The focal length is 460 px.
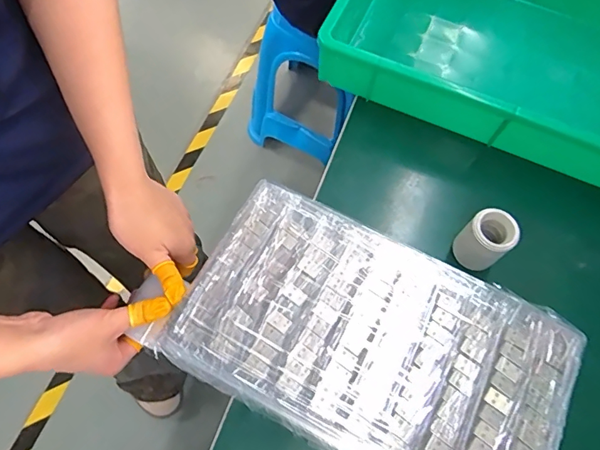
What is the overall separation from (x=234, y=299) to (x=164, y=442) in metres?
0.854

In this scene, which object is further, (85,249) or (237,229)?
(85,249)

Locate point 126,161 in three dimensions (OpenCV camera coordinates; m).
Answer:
(-0.145, -0.053, 0.390)

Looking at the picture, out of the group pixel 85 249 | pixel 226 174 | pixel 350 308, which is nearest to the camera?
pixel 350 308

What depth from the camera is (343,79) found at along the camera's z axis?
53.5 cm

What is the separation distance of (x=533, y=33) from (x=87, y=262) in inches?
27.43

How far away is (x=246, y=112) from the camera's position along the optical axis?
57.05 inches

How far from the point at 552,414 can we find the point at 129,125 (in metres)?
0.397

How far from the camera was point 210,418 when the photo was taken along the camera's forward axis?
3.448ft

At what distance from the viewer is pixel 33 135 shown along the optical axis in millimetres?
391

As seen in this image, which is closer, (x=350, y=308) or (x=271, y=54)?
(x=350, y=308)

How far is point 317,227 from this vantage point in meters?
0.392

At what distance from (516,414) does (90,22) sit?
427 mm

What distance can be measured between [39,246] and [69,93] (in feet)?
0.826

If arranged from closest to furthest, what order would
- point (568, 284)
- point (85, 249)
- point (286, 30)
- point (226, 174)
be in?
point (568, 284) → point (85, 249) → point (286, 30) → point (226, 174)

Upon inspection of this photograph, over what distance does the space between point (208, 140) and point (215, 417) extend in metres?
0.791

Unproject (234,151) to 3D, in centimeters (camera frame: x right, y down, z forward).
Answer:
(-20.0, -22.3, 140.9)

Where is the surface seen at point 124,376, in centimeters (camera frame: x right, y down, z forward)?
(-38.0, 32.7, 100.4)

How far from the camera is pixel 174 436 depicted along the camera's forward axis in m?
1.055

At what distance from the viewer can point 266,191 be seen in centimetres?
40.6

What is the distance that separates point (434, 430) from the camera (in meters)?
0.329

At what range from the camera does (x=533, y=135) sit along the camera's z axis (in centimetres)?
48.4

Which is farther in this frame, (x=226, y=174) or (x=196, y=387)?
(x=226, y=174)
